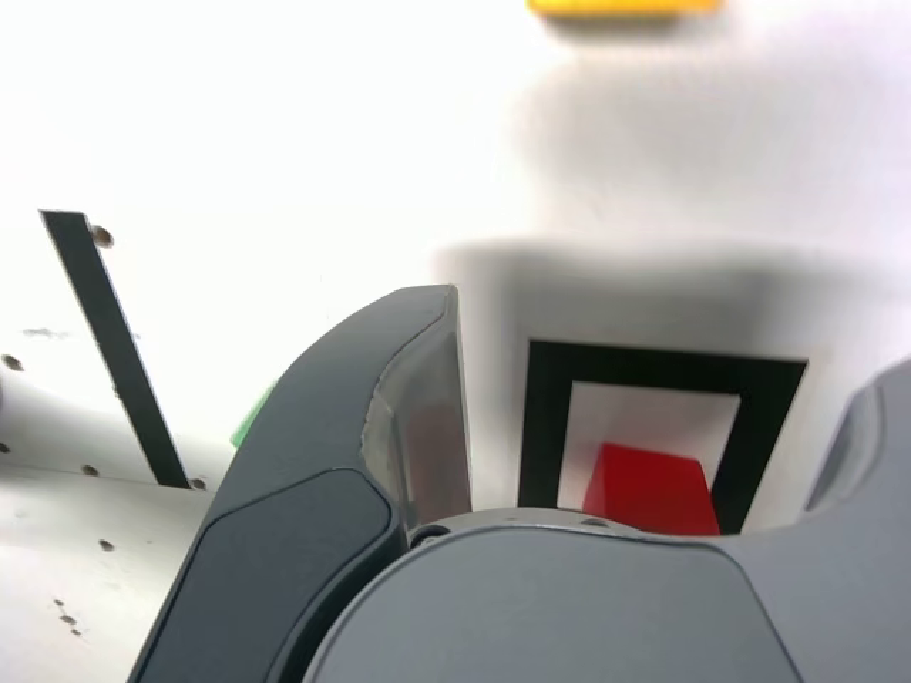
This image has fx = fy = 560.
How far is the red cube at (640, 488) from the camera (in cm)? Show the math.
Real size ≈ 4.4 cm
Edges: (591, 480), (710, 501)
Size in the image = √((710 - 591)² + (501 - 480)²) = 121 px
Distance = focal length × real size / size in the image = 560 × 4.4 / 121 = 20.4 cm
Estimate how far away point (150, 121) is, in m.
0.187
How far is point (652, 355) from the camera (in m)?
0.202
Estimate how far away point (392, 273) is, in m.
0.203
